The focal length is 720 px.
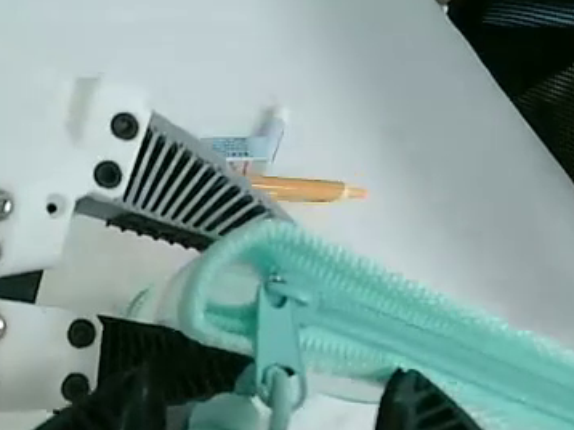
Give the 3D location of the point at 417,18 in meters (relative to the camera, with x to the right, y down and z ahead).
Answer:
(0.087, -0.132, 0.517)

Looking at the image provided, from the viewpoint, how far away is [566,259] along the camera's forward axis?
0.458 metres

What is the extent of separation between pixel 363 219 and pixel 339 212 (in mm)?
15

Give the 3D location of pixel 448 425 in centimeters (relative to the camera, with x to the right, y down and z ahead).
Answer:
(2.5, 3.3, 11.2)

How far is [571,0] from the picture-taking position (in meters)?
0.547

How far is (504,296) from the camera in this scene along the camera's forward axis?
1.390 feet

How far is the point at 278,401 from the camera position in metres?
0.135

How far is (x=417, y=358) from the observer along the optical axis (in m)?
0.159

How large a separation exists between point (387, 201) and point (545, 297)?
0.109 metres

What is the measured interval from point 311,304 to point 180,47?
0.989 feet

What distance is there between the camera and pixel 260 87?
1.407 ft

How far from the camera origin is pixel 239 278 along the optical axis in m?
0.146

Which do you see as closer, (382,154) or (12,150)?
(12,150)

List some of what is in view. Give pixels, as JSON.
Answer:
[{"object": "pull ring", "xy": [284, 414]}]

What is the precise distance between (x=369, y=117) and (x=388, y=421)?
1.129 feet

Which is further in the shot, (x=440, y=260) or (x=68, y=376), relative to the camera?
(x=440, y=260)

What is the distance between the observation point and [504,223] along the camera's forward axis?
17.81 inches
